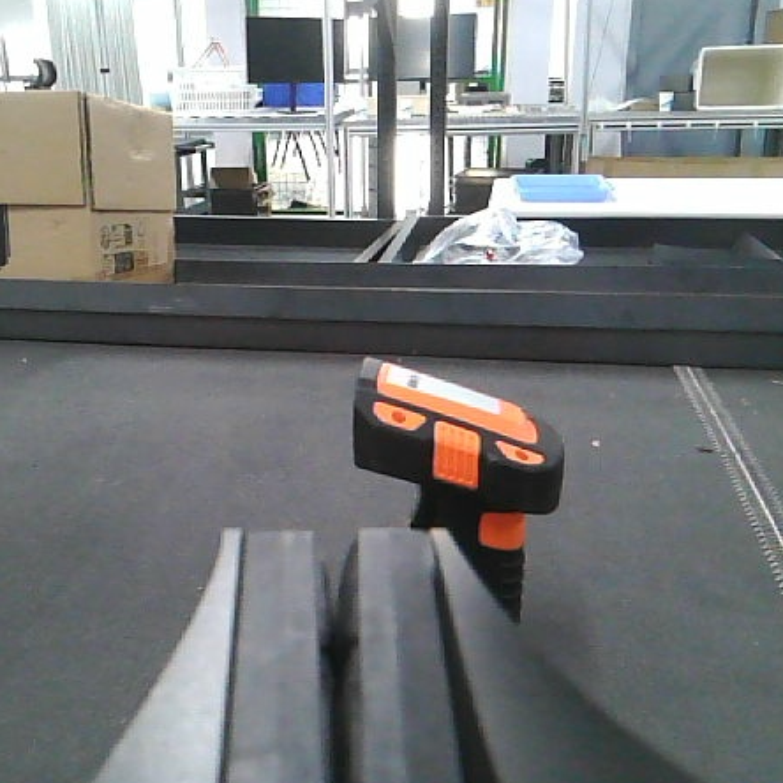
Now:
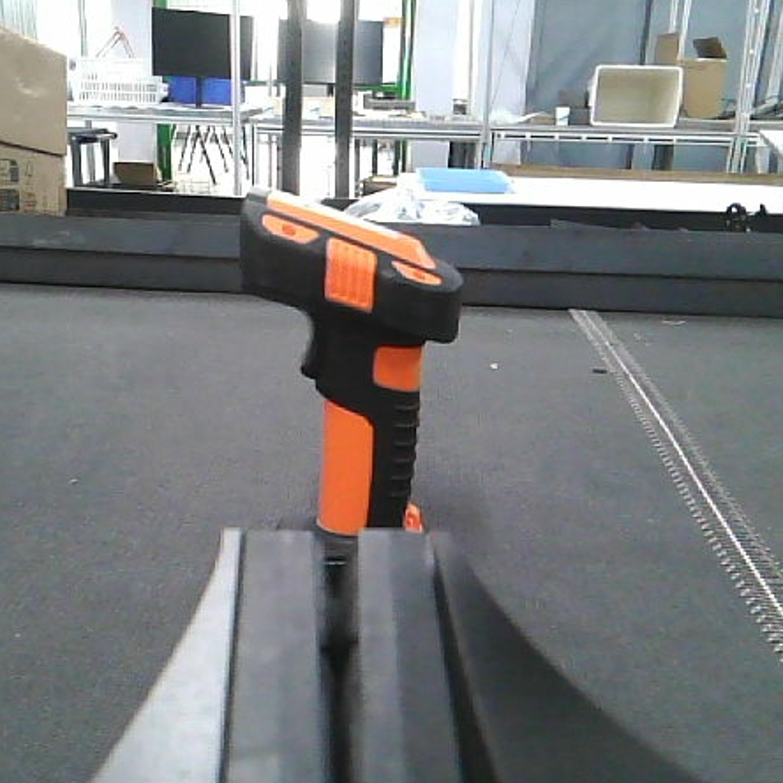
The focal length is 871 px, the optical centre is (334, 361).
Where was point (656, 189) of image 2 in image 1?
[768, 189]
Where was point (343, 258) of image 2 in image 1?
[449, 441]
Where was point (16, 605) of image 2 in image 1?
hidden
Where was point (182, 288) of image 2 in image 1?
[287, 348]
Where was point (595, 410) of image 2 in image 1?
[700, 499]
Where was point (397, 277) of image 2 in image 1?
[501, 460]
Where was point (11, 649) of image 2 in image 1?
out of view
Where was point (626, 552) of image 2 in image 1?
[732, 683]
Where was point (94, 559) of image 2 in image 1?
hidden
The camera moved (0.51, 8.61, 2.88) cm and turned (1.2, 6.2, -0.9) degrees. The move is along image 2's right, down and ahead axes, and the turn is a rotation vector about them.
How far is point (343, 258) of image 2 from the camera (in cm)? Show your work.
In image 1: (449, 441)
Lens distortion: small
With the camera's turn undone = (449, 441) rotated by (-1.2, -6.2, 0.9) degrees = (353, 460)
Parallax in y = 460 - 258 = 202 px
Pixels from centre = 460 - 361 = 99 px
Depth = (focal length * move down - pixels from centre * move ahead) / parallax = (871 * 8.61 - 99 * 2.88) / 202 = (7499.31 - 285.12) / 202 = 7214.19 / 202 = 35.7 cm
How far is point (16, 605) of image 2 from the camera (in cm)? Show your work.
In image 1: hidden, so can't triangulate
Estimated depth: about 40.4 cm
